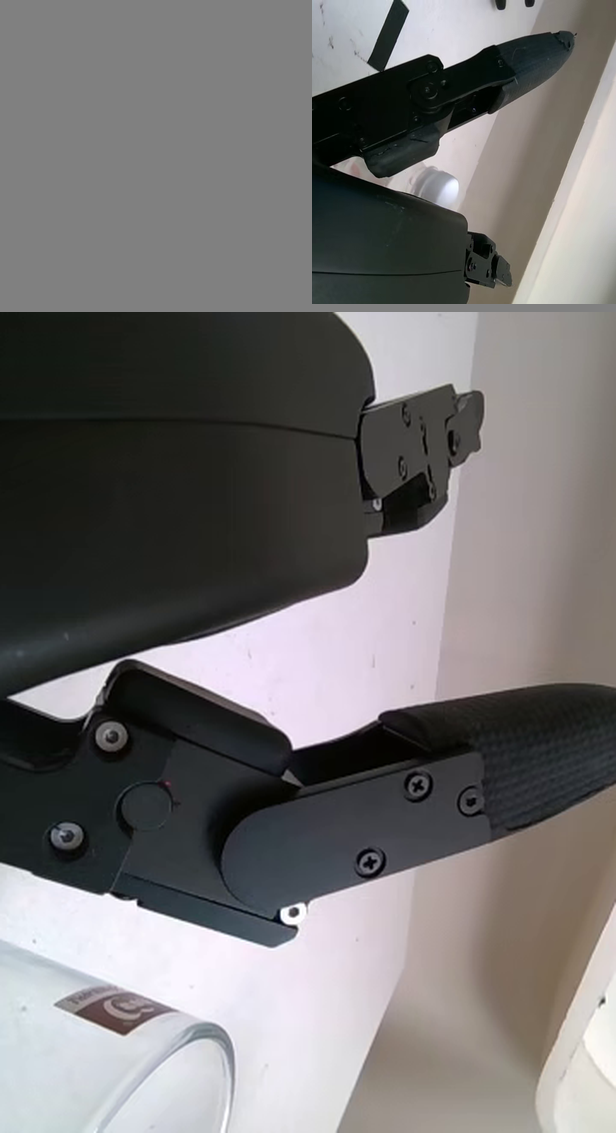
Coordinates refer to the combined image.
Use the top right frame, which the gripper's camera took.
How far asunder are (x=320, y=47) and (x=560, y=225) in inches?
32.52

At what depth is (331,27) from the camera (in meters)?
0.231

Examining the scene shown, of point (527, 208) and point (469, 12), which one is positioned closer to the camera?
point (469, 12)

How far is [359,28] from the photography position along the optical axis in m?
0.257

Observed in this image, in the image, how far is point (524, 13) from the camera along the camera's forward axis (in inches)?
25.28

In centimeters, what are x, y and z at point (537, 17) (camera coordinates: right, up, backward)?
(21.6, 39.5, -73.9)

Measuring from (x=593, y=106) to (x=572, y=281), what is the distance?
1.898 ft

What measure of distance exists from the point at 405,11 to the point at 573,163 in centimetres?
65.7

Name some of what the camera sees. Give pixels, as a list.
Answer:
- cap [436,189]

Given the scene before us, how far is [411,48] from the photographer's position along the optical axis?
0.332m

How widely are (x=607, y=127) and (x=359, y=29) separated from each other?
813 millimetres

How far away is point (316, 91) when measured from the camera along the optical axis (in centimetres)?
23.9

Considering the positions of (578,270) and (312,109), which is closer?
(312,109)

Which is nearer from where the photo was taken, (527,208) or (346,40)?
(346,40)

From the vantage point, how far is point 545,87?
2.868 ft

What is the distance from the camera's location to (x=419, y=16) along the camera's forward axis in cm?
32.4

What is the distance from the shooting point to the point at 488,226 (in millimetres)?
846

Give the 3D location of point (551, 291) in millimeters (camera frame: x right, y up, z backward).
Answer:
(293, -468, -842)
